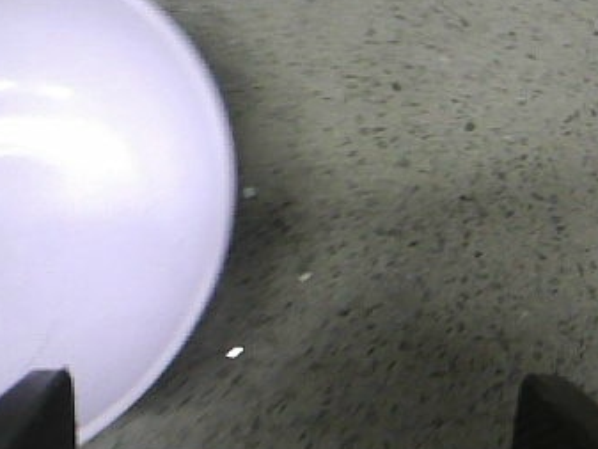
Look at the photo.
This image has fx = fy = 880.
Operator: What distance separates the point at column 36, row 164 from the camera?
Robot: 261 mm
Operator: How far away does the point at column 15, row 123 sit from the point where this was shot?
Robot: 260 mm
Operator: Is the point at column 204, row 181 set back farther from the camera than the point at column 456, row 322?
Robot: No
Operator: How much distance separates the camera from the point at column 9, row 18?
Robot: 244 mm
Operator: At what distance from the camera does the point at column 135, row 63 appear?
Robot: 238 mm
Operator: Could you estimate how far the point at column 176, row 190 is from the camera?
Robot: 237 mm
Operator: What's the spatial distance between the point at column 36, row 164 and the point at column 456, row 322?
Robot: 134 mm
